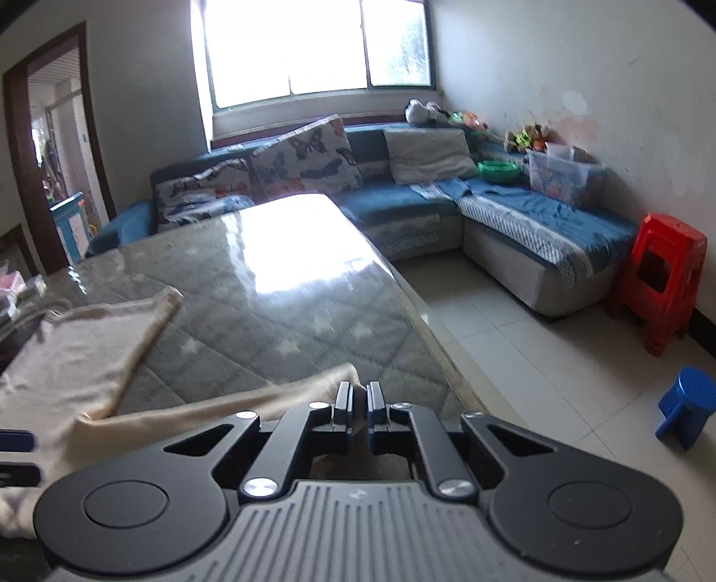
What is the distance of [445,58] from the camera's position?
2.333 m

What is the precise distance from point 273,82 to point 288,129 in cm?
68.8

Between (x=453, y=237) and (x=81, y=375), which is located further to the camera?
(x=453, y=237)

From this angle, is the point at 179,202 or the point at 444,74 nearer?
the point at 179,202

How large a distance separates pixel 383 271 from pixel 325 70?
289.9cm

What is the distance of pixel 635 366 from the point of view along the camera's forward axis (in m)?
1.001

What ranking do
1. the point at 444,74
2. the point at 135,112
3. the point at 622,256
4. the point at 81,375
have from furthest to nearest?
the point at 444,74
the point at 135,112
the point at 622,256
the point at 81,375

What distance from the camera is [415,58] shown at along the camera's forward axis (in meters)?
2.483

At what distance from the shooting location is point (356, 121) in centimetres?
228.3

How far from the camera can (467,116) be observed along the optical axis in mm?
2199

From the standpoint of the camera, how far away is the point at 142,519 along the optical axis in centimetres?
3.8

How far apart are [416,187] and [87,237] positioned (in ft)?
11.542

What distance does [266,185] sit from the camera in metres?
1.864

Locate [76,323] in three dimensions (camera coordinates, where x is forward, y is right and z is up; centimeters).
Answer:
(34.3, -39.5, -1.9)

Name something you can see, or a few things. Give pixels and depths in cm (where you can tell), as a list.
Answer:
- tiled floor (537,358): 113.5 cm
- blue corner sofa (402,201): 165.5 cm
- small blue stool (689,403)
- red stool (662,278)
- garment (90,340): 30.4 cm

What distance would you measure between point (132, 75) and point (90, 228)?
91.82 inches

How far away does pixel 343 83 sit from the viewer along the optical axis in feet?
8.136

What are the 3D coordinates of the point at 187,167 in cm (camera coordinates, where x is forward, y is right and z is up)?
(176.4, -107.2, 90.2)
